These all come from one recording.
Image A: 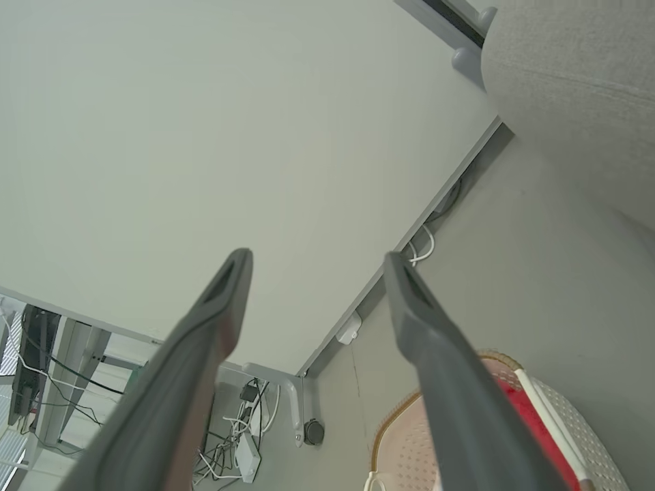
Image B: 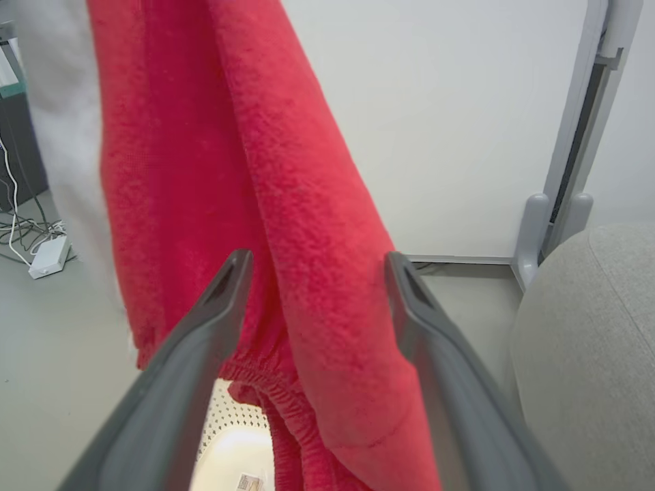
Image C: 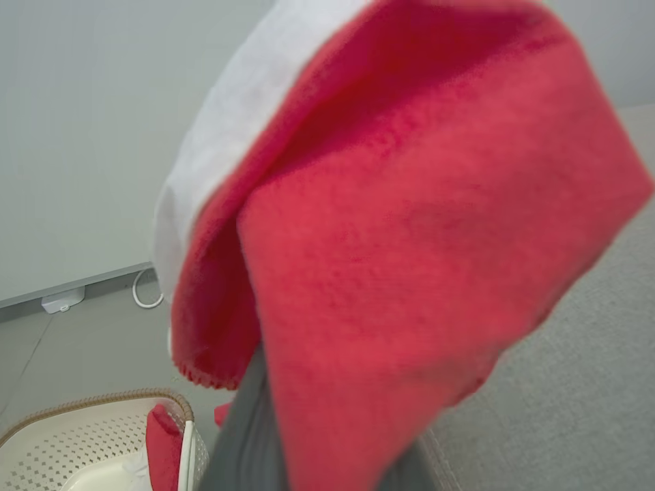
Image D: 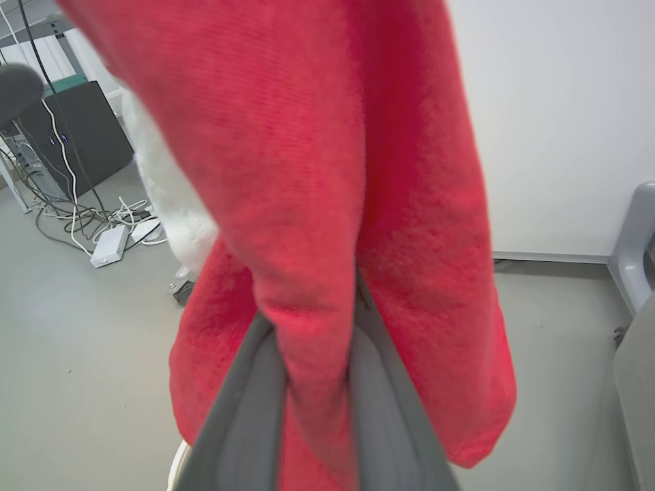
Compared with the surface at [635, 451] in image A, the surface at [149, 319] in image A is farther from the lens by 49.4 cm.
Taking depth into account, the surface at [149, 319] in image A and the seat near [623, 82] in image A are 98.4 cm apart.
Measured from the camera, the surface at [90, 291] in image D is 98.7 cm away.
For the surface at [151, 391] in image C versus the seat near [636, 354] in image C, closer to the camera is the seat near [636, 354] in image C.
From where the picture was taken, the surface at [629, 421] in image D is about 37.0 cm away.
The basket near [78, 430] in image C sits 47.1 cm from the camera.
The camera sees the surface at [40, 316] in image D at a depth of 94.0 cm.
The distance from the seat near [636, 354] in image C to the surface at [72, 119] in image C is 81.8 cm.
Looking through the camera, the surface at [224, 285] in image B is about 9.0 cm away.
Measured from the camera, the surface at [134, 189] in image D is 162.8 cm away.
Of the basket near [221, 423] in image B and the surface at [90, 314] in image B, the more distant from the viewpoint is the surface at [90, 314] in image B.
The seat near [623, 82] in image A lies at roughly 20.4 cm from the camera.
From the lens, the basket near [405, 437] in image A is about 53.2 cm away.
